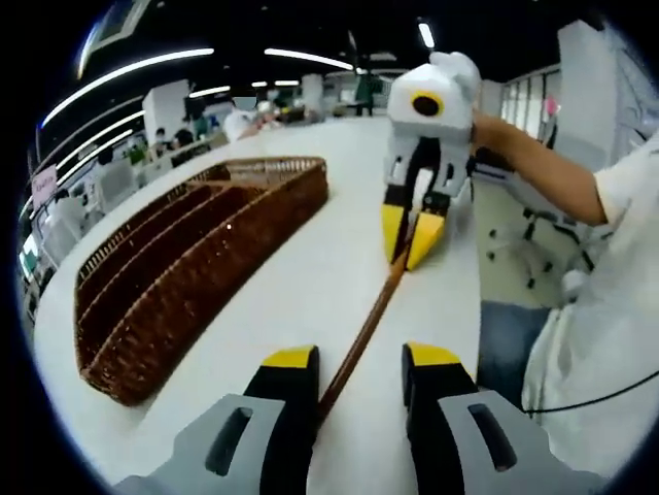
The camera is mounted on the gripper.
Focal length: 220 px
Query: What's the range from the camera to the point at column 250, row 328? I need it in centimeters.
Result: 13.7cm
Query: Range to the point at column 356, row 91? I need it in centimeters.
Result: 138.7cm
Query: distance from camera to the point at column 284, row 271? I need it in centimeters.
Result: 18.1cm
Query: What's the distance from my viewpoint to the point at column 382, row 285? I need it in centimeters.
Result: 16.6cm
